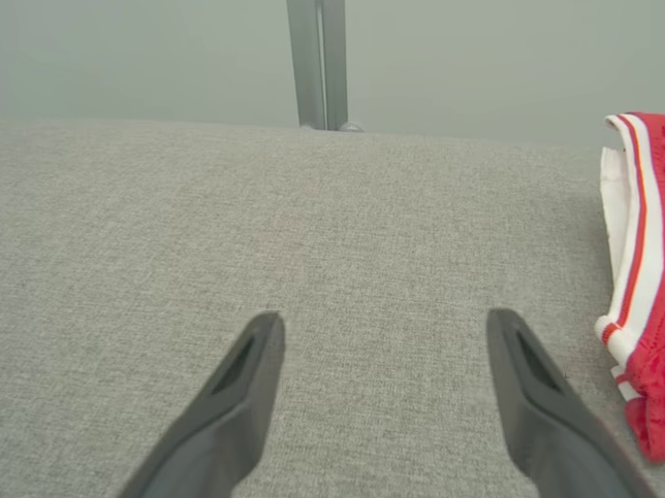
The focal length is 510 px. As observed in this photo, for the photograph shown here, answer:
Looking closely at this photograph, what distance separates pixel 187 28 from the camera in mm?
727

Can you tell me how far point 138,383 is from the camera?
21.0cm

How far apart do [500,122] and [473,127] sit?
38mm

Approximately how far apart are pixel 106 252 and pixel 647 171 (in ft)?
0.917

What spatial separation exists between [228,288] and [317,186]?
11.1 cm

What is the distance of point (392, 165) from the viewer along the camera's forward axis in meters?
0.364

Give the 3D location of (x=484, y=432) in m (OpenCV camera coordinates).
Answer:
(0.057, 0.069, 0.184)

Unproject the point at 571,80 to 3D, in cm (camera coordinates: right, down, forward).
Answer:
(31.8, -22.4, 67.0)

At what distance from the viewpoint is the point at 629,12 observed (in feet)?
2.011

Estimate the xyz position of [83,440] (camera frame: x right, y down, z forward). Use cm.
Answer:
(-9.3, 7.2, 19.1)

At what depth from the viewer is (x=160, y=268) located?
269 millimetres

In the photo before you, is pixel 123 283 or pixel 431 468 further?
pixel 123 283

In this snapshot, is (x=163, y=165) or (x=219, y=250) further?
(x=163, y=165)

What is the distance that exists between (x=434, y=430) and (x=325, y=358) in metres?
0.055

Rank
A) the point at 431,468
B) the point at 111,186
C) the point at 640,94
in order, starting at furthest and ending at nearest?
the point at 640,94
the point at 111,186
the point at 431,468

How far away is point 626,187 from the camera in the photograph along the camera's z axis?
241mm

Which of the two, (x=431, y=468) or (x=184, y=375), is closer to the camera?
(x=431, y=468)

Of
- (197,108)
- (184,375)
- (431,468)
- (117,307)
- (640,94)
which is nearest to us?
(431,468)

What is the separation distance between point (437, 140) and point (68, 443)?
1.089ft

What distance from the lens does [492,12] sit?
0.649 m

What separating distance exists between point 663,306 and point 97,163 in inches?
14.29

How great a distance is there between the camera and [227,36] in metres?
0.723

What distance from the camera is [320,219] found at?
0.300 metres
